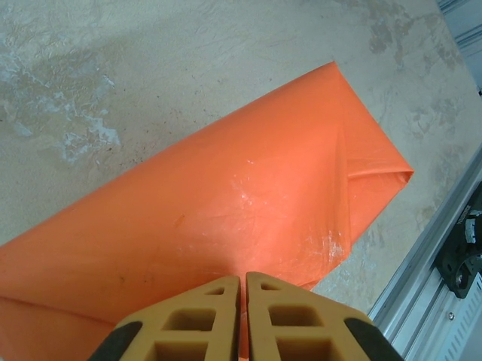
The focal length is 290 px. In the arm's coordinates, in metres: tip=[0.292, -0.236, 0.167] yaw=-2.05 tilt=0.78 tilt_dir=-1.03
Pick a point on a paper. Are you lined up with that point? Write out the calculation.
Paper: at (226, 203)
Spot straight below the gripper: (149, 254)
Error right in the image ≈ -0.006 m (measured parallel to the ground, though from here the point appears right of the landing spot)
Error up in the image ≈ 0.026 m
Image right, in the arm's axes = (cos(yaw), sin(yaw)) = (cos(-2.05), sin(-2.05)) = (-0.461, -0.887)
Image up, in the arm's axes = (-sin(yaw), cos(yaw)) = (0.887, -0.461)
Move = error right × image right + error up × image up = -0.006 × (-0.461, -0.887) + 0.026 × (0.887, -0.461) = (0.026, -0.007) m
Target = tip + move = (0.292, -0.236) + (0.026, -0.007) = (0.318, -0.243) m
Length of the move = √(0.026² + (-0.007)²) = 0.027 m
Lined up (within 0.02 m)? 0.027 ≥ 0.02, so no
